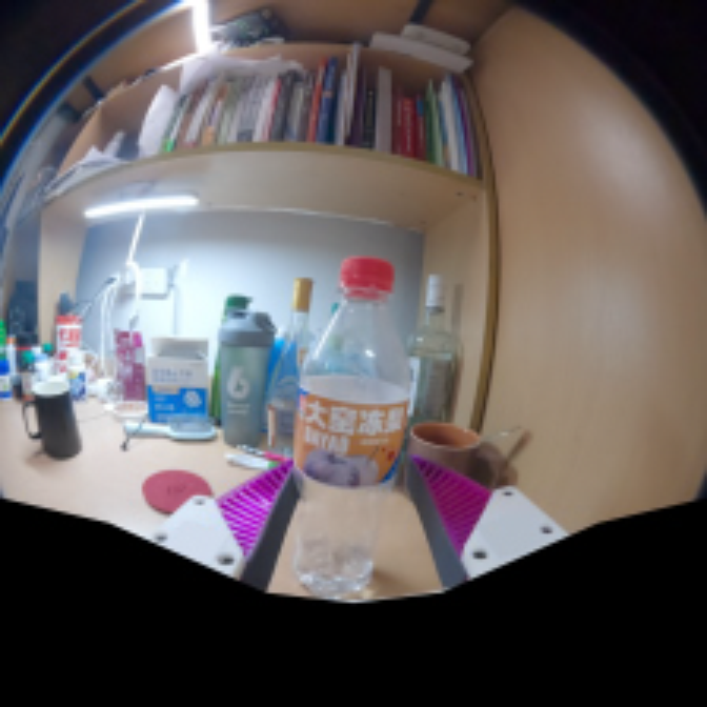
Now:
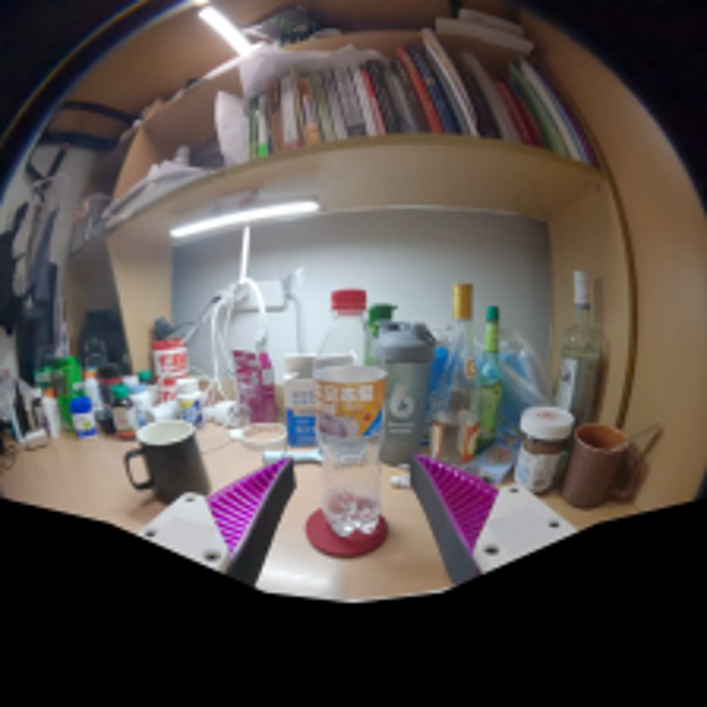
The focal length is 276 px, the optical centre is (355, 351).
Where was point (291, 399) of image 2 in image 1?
[152, 376]
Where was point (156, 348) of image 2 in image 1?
[58, 322]
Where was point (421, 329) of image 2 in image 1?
[261, 318]
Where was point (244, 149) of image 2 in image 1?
[157, 143]
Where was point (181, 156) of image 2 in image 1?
[116, 140]
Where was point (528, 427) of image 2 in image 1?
hidden
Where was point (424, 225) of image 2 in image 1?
[301, 228]
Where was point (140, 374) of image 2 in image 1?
[44, 345]
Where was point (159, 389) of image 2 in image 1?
[56, 361]
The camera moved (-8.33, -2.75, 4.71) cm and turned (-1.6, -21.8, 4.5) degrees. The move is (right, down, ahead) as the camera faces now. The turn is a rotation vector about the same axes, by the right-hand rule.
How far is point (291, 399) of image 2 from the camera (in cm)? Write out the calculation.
In image 1: (152, 376)
Lens distortion: too large to triangulate
Depth by eye: about 46.6 cm
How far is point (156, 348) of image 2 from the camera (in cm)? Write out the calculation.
In image 1: (58, 322)
Lens distortion: too large to triangulate
Depth by eye: about 57.7 cm
